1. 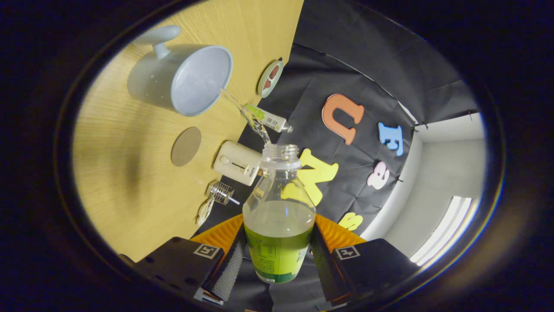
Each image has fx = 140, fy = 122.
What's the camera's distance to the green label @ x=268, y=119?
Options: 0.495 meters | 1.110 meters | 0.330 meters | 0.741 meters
0.495 meters
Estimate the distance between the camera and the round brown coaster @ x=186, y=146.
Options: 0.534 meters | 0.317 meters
0.317 meters
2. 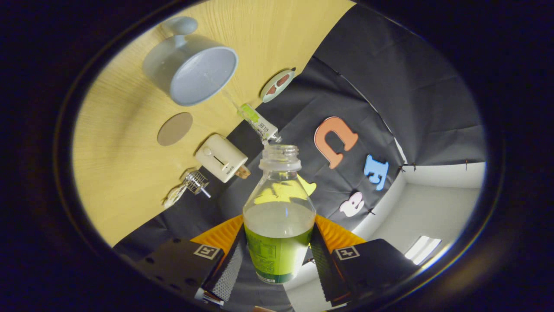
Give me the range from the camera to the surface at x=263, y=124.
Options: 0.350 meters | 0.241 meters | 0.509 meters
0.509 meters
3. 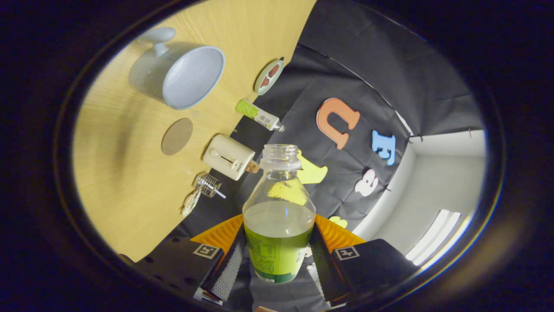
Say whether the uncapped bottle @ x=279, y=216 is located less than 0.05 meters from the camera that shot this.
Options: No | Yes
No
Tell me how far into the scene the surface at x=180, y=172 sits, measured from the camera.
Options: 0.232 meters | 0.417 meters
0.417 meters
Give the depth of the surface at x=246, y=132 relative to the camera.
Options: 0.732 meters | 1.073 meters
0.732 meters
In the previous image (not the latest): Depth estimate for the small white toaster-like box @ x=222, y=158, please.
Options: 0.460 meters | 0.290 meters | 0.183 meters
0.460 meters
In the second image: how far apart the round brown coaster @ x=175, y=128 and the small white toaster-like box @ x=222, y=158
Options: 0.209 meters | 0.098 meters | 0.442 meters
0.209 meters
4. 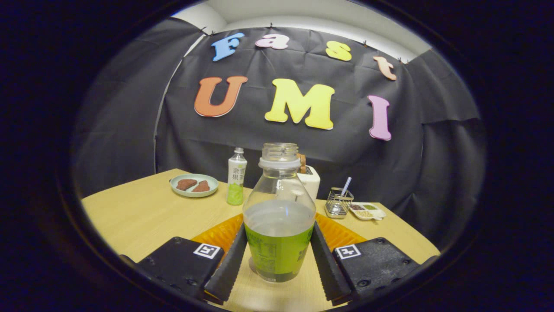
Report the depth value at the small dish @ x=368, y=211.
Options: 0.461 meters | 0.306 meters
0.461 meters
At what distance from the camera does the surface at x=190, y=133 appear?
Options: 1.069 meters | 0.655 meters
0.655 meters
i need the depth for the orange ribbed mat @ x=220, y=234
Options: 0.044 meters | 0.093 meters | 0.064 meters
0.093 meters
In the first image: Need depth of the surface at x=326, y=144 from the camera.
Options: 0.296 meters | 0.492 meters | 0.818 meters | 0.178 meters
0.818 meters
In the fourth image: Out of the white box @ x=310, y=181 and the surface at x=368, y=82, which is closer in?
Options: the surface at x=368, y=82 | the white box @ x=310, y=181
the white box @ x=310, y=181
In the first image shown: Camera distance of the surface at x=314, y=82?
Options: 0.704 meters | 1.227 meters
0.704 meters
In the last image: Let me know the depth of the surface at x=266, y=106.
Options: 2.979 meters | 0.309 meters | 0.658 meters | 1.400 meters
0.658 meters
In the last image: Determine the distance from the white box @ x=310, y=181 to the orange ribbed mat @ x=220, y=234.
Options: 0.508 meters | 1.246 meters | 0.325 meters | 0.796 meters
0.325 meters
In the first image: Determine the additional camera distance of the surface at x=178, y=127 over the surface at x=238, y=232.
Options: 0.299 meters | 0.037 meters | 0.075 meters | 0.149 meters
0.149 meters
